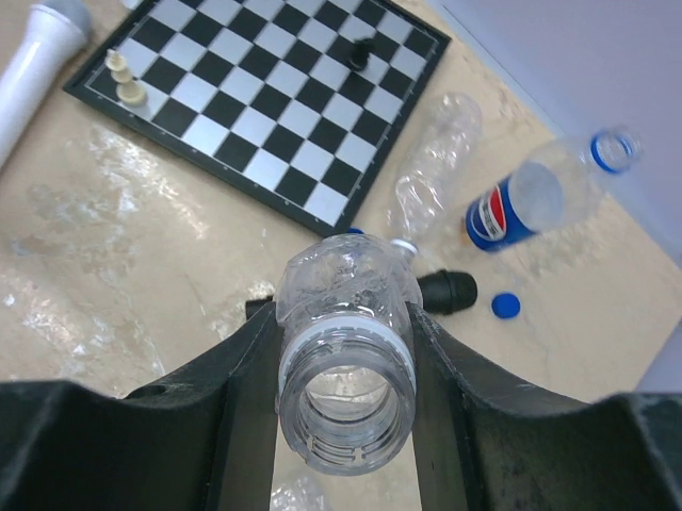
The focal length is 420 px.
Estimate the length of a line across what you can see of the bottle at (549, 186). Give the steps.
Physical span ~ 6.4 cm
Opposite edges: (536, 149), (563, 225)
Apparent span = sqrt((563 - 536)**2 + (225 - 149)**2) = 81 px
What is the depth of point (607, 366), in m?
0.489
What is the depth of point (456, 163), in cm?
45.4
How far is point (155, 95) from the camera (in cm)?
42.5
